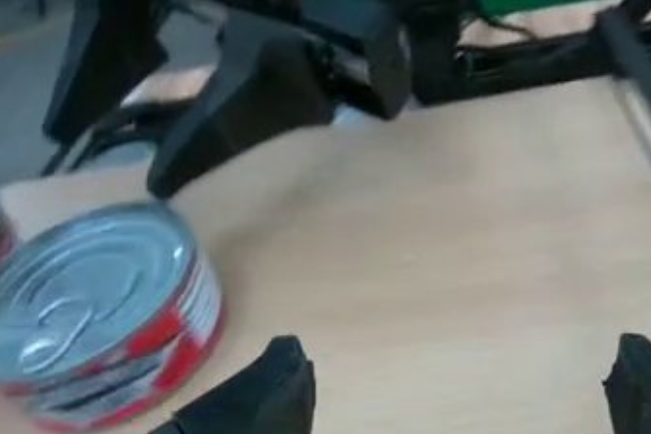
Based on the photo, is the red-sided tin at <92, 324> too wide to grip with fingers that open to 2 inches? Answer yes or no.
yes
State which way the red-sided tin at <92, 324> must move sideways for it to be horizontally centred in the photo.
right
